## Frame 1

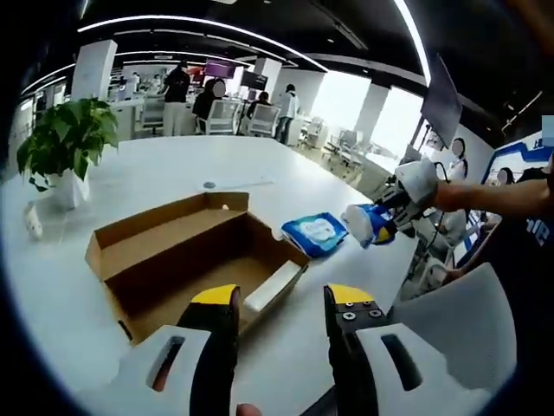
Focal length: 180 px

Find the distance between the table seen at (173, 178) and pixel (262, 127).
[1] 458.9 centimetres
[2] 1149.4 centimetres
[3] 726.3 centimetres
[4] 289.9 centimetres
4
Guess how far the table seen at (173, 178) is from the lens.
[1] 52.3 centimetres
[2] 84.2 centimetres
1
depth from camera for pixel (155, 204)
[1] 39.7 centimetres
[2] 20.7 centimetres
1
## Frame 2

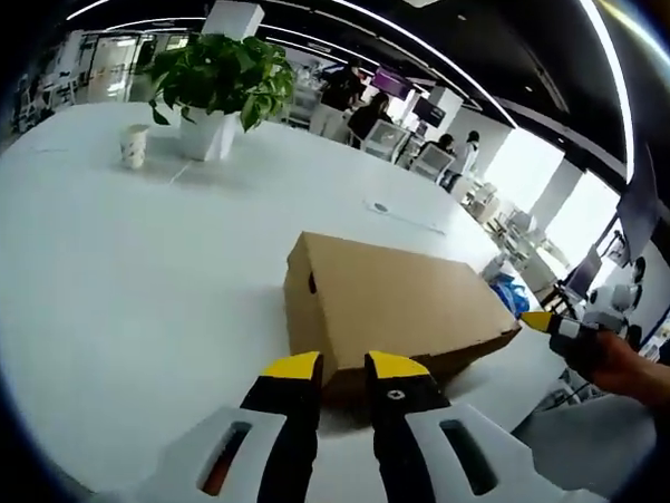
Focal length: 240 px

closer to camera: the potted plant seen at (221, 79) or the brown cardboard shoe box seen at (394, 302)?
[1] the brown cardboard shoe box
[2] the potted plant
1
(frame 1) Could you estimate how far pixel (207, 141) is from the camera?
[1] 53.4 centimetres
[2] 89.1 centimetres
2
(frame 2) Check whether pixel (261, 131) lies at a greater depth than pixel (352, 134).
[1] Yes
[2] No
2
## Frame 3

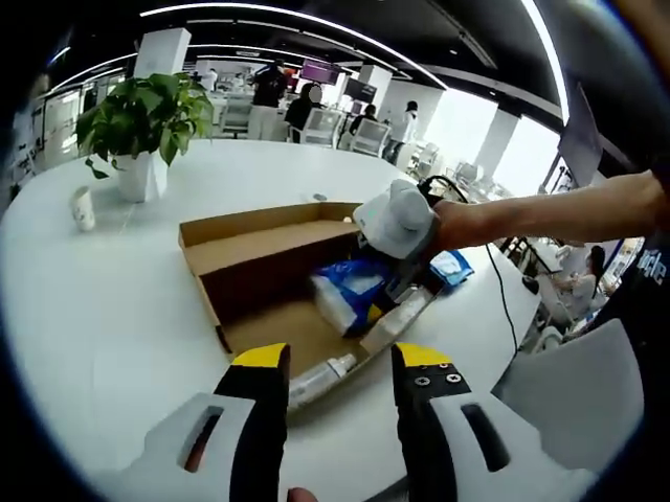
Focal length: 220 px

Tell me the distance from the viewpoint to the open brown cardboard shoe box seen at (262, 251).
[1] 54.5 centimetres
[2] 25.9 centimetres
2
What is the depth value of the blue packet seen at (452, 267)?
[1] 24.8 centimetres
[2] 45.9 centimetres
2
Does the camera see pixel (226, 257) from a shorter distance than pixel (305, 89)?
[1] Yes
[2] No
1
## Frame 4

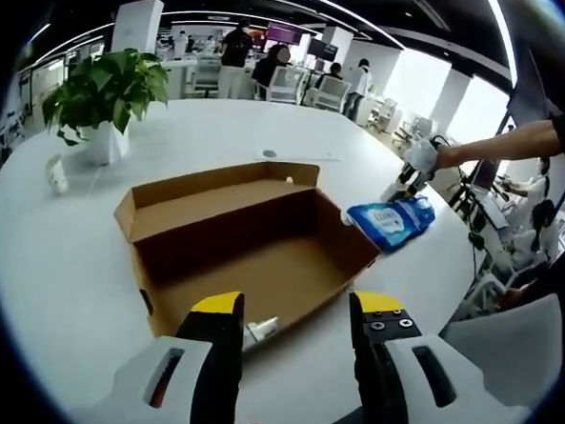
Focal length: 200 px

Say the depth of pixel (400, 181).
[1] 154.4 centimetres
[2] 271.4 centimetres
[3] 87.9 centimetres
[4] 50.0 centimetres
4
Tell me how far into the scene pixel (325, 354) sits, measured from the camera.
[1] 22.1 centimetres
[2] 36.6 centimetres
1
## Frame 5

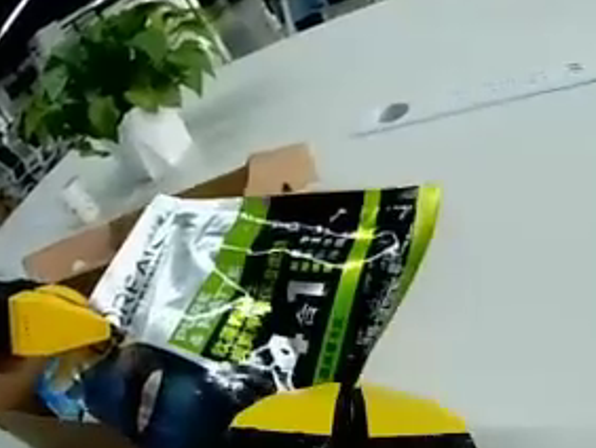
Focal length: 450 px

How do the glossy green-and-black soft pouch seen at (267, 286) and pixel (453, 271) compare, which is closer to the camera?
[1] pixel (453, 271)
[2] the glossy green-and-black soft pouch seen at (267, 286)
2
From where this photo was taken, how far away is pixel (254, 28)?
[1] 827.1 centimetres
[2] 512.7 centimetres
2
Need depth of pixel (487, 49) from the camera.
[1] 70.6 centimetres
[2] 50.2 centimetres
2
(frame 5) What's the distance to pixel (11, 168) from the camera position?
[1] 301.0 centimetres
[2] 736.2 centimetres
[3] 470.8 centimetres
3
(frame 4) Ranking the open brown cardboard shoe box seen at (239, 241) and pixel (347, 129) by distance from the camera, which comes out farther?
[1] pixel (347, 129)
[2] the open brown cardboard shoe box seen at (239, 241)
1
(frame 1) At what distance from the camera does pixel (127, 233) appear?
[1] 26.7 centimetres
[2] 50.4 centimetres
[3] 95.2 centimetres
1
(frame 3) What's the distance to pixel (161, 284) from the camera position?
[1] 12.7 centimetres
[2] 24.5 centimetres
2
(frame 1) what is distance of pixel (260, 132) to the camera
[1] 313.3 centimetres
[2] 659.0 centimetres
1
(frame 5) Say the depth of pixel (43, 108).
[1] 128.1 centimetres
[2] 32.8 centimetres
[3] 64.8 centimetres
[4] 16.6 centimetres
3
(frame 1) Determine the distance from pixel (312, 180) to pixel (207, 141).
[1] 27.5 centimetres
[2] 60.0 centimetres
2
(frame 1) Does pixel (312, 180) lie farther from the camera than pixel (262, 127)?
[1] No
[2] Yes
1
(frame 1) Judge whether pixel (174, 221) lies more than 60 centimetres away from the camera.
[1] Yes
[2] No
2
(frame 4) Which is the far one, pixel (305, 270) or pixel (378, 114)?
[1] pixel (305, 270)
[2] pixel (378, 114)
2
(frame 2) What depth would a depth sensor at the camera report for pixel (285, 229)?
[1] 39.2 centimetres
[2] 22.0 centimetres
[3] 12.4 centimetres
1
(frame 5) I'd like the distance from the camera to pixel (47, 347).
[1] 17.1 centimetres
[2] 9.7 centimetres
1
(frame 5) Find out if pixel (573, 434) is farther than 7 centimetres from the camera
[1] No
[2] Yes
2
